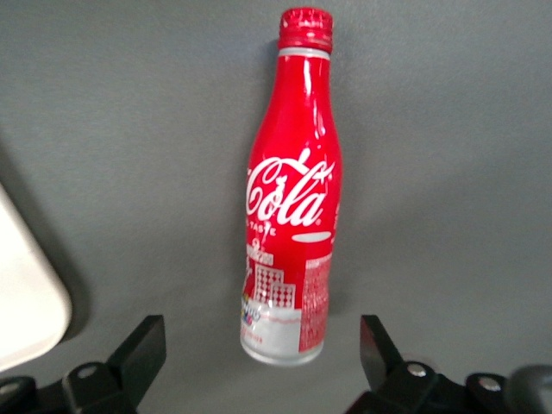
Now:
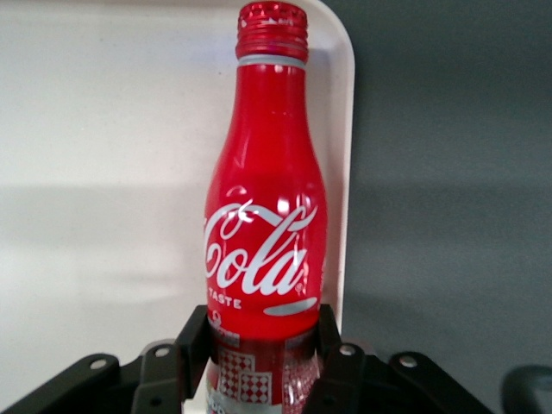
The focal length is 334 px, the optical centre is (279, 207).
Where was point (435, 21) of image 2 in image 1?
out of view
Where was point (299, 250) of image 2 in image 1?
moved
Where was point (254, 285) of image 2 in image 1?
moved
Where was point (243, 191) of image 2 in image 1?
moved
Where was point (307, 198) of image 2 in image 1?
moved
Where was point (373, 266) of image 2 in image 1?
[1, 121]
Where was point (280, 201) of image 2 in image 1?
moved
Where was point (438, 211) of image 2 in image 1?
[28, 44]
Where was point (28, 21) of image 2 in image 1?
out of view
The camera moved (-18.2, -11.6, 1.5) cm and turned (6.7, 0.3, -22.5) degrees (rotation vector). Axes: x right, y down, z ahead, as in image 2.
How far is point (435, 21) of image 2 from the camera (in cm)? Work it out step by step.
Same point in image 1: out of view, so can't triangulate
Depth ≈ 16.6 cm
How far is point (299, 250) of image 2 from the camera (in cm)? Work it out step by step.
Same point in image 1: it moved, so can't triangulate
Depth ≈ 11.9 cm
